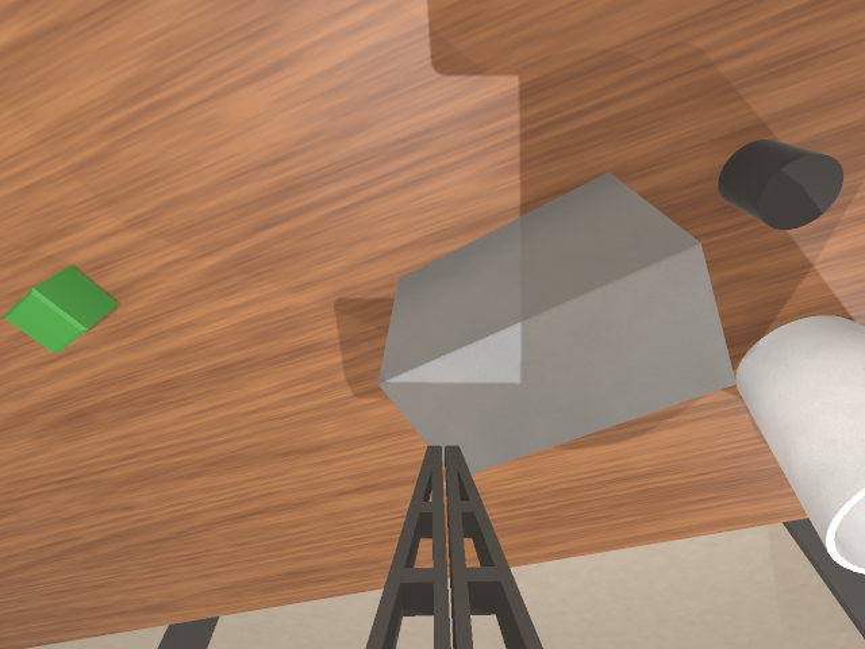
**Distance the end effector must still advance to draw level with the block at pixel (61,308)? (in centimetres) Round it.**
The block at pixel (61,308) is 9 centimetres ahead.

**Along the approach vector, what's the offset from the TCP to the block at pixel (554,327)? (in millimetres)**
24 millimetres from the fingertips.

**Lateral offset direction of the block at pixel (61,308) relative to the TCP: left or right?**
Easy: left.

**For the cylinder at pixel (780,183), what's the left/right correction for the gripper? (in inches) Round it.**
Just about 5 inches to the right.

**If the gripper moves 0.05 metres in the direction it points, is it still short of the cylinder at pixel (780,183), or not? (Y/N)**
Y

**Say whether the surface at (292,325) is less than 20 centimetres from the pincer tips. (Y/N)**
Y

